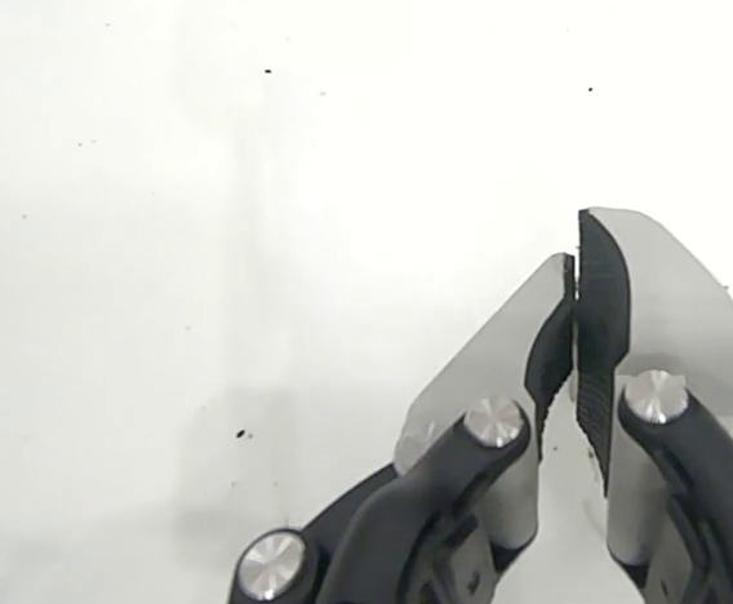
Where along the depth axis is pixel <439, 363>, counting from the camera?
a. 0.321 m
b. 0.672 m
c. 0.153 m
c
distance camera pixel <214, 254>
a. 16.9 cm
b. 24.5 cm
a
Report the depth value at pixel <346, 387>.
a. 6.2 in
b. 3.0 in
a
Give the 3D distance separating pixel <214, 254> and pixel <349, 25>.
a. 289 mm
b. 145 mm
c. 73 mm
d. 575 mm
c
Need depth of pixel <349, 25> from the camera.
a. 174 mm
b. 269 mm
a
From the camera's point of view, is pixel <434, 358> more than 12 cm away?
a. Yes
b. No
a
